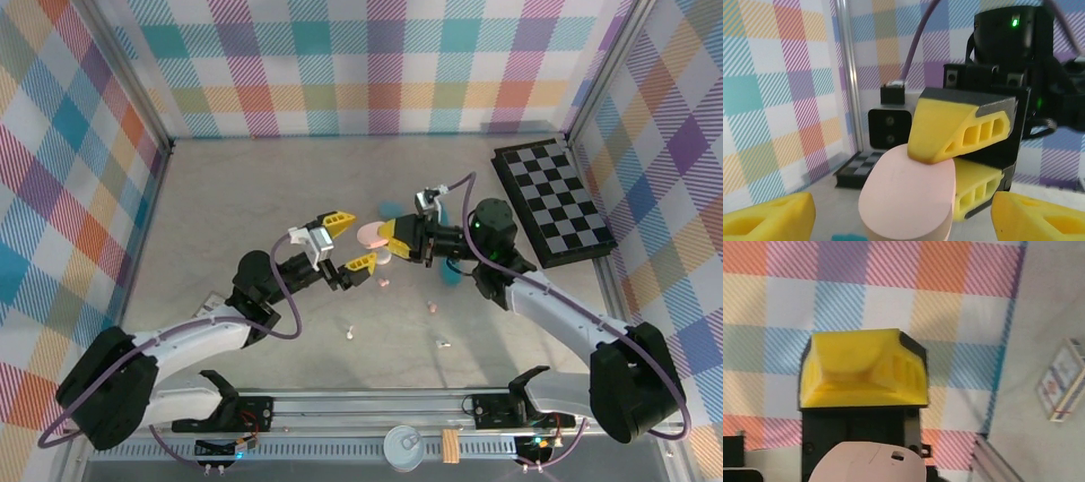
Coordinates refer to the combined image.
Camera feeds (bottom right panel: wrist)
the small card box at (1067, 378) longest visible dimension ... 9 cm
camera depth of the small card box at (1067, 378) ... 45 cm
